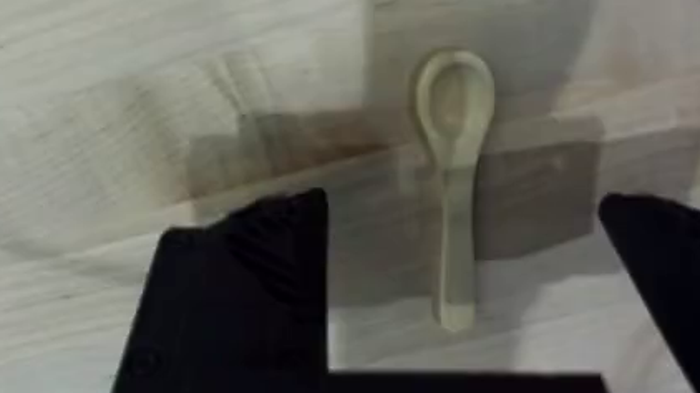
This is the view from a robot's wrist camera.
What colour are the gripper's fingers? Black
How far is the point at column 32, row 2 away from the point at column 661, row 385 (millimetres)? ~285 mm
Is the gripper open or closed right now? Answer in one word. Open
Tell which is farther away: the point at column 32, row 2 or the wooden spoon at column 450, row 178. The wooden spoon at column 450, row 178
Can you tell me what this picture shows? A light-coloured spoon lies on a pale wood-grain surface between the dark fingers of a gripper, with shadows falling across it.
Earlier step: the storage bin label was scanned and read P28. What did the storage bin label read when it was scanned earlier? The storage bin label read P28.
